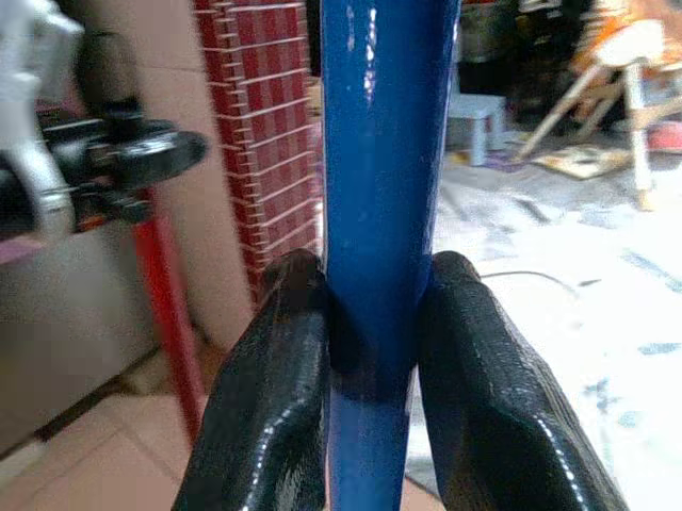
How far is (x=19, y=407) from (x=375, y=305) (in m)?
1.08

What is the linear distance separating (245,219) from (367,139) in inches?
30.70

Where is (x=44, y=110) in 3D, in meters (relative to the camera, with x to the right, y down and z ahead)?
(-0.150, -0.071, 0.221)

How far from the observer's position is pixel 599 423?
0.95 metres

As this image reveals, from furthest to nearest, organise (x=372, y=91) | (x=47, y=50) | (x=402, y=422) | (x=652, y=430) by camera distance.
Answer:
(x=652, y=430) → (x=47, y=50) → (x=402, y=422) → (x=372, y=91)

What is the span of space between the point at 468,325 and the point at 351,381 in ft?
0.10

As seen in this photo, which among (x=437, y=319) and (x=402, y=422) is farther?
(x=402, y=422)

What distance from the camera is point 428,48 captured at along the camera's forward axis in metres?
0.06

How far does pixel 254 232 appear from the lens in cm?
82.7

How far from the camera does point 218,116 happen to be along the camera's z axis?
741mm

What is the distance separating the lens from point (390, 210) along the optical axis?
70mm

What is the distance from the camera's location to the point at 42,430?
3.261ft

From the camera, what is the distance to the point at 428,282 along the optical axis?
3.29 inches

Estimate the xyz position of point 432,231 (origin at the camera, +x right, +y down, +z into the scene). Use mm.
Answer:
(16, -3, 77)

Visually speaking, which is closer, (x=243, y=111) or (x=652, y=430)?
(x=243, y=111)

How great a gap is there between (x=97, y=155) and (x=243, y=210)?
0.57 m

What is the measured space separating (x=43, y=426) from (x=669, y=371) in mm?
1493

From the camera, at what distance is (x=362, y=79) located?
0.208ft

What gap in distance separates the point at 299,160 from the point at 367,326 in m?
0.81

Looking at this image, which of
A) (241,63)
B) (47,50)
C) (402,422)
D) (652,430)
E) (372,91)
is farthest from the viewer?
(652,430)

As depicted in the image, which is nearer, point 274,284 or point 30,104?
point 274,284

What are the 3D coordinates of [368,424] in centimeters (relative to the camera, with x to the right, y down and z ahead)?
(0.6, 3.8, 9.5)

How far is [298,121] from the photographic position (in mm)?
828
